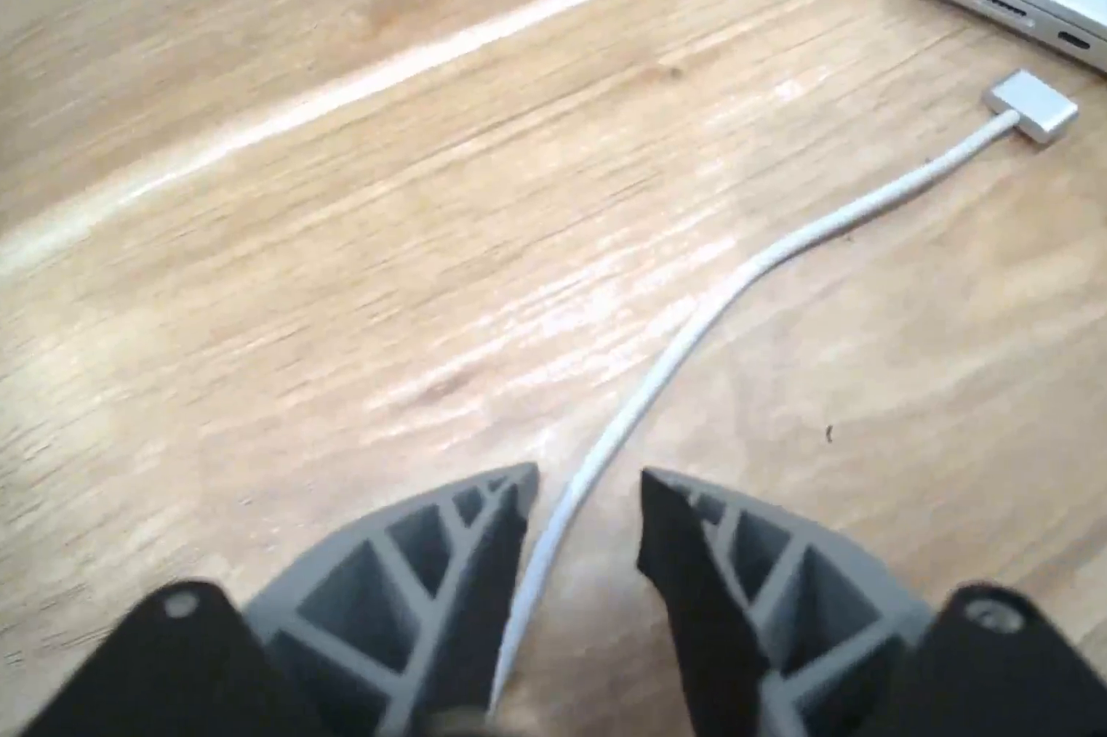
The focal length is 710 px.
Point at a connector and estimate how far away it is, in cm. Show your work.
Pixel: (1045, 113)
Edge pixels: (999, 83), (1064, 129)
Apparent span = √((1064 − 999)² + (129 − 83)²) = 80 px
True span ≈ 1.8 cm
Depth = focal length × true span / apparent span = 710 × 1.8 / 80 = 16.0 cm
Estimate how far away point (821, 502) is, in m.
0.125
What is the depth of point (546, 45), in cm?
16.1
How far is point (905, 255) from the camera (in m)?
0.144
